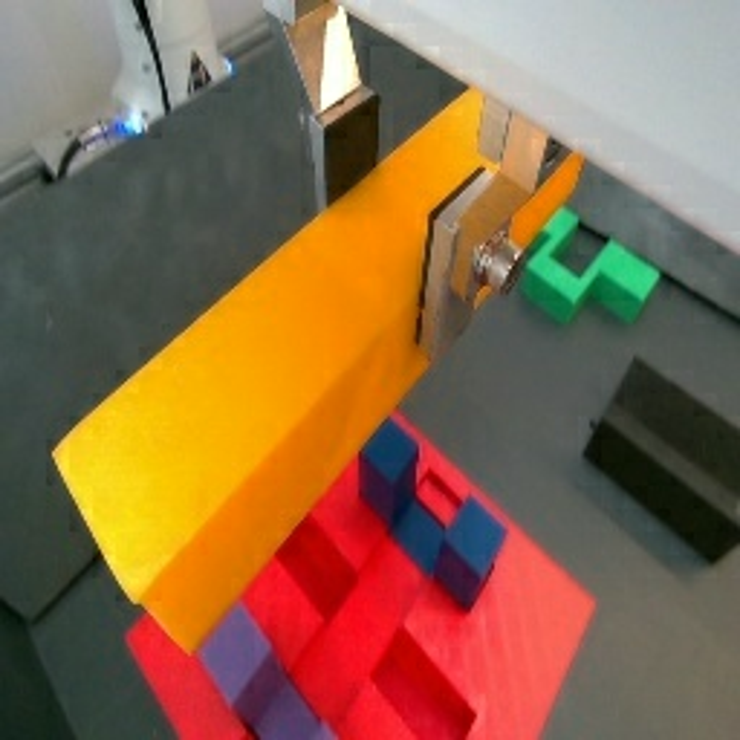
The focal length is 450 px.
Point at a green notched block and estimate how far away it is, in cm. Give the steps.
Position in the image: (620, 281)
Endpoints: (558, 321), (611, 242)
Size in the image = sqrt((611 - 558)**2 + (321 - 242)**2) = 95 px
True size ~ 10.1 cm
Depth = focal length * true size / size in the image = 450 * 10.1 / 95 = 47.8 cm
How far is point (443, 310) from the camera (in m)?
0.137
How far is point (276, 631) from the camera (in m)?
0.307
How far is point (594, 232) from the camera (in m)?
0.573
